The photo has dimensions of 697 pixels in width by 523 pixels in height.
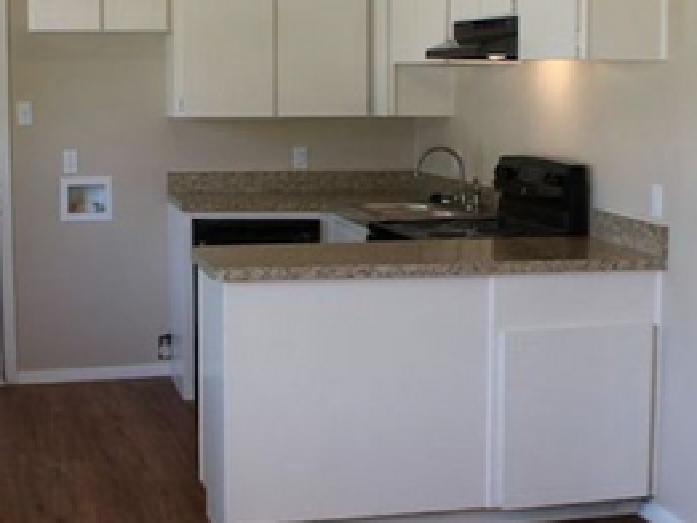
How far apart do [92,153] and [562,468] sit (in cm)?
297

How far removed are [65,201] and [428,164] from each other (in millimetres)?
1770

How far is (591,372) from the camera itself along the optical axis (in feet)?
13.7

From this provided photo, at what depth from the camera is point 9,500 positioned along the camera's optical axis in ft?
15.0

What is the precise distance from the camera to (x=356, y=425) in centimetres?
404

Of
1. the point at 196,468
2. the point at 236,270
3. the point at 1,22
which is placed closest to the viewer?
the point at 236,270

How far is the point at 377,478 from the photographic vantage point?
4.09 meters

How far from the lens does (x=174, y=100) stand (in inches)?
230

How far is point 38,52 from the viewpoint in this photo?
19.6 feet

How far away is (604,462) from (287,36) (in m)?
2.58

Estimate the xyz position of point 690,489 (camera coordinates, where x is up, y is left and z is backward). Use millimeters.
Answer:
(-717, -1079, -4083)

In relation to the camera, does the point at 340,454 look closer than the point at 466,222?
Yes

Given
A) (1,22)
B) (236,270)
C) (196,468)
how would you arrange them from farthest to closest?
(1,22)
(196,468)
(236,270)

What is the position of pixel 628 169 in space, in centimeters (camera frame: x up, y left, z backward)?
(31, -94, -428)

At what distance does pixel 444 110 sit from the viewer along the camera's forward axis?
5.93 metres

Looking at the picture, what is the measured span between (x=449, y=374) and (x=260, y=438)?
0.63 metres

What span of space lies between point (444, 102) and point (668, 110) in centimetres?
200

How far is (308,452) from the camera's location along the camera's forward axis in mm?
4019

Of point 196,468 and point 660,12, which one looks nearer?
point 660,12

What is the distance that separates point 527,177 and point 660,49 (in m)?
0.94

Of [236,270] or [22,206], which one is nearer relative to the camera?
[236,270]

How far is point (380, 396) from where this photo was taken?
4040 millimetres

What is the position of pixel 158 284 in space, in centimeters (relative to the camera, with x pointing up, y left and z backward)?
(-11, 93, -629)
